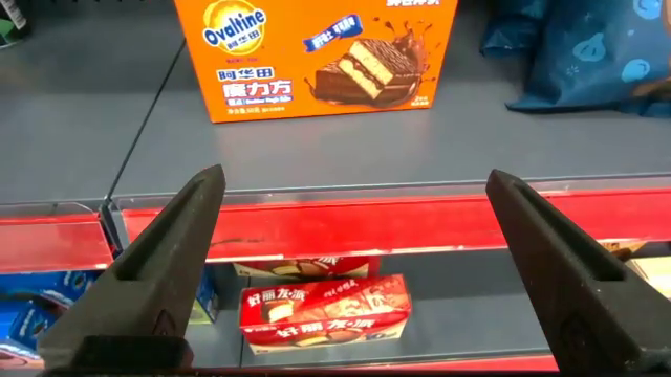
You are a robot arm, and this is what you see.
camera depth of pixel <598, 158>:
0.23m
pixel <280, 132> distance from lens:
0.25m
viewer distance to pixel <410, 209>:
0.22m
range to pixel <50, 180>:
0.23m
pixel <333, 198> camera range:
0.21m
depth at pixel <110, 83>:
0.30m
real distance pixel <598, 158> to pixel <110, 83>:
0.39m
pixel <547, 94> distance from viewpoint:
0.26m
